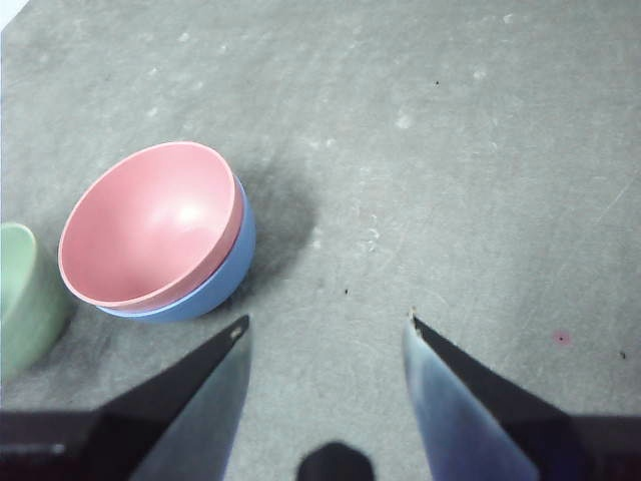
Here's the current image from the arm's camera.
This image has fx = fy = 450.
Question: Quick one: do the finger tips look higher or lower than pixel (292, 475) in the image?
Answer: higher

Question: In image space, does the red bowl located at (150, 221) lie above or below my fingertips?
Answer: above

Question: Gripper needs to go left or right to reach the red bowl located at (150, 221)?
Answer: left

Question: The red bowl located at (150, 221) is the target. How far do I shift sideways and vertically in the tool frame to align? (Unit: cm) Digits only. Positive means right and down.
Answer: [-16.2, 6.3]

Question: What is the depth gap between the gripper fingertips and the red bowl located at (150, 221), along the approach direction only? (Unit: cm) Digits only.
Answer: 27.8

